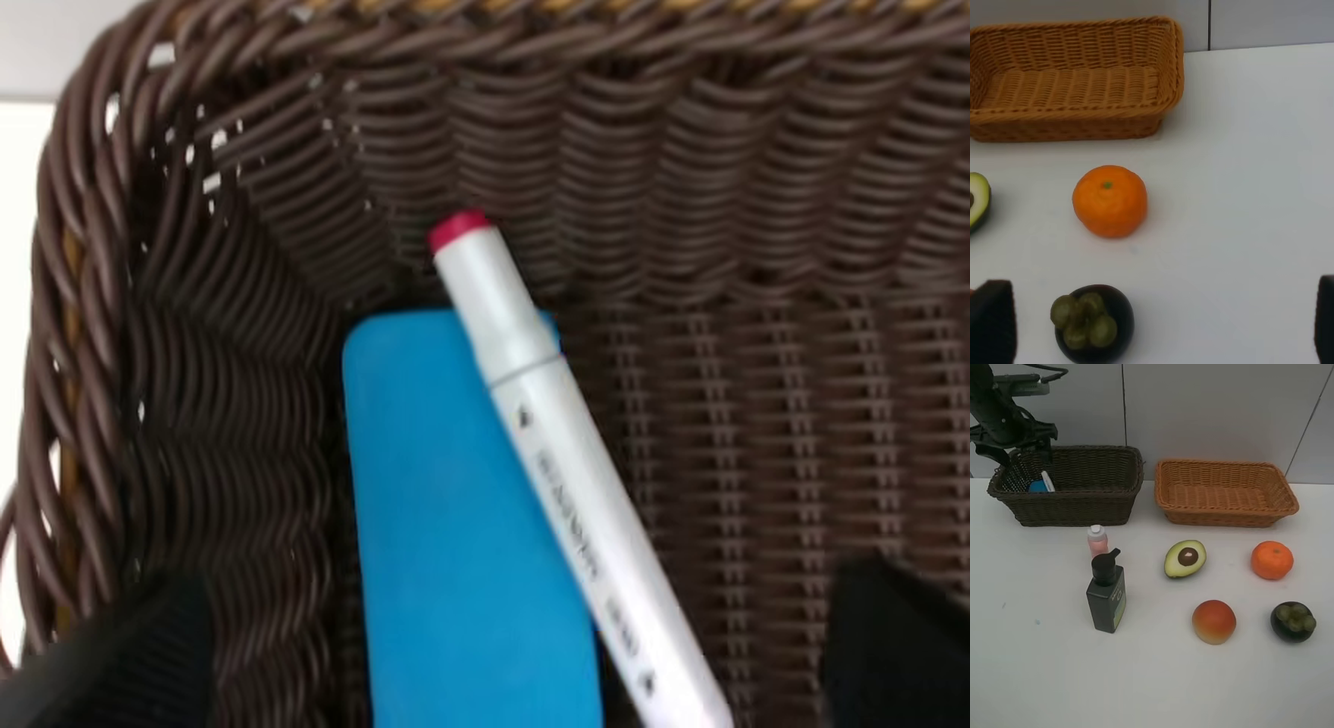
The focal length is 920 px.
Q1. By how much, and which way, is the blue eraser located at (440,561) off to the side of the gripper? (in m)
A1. left by 0.017

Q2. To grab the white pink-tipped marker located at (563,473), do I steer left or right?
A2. right

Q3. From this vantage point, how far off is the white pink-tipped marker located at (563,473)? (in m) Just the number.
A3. 0.237

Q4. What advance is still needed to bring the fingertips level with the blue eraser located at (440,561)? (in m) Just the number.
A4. 0.111

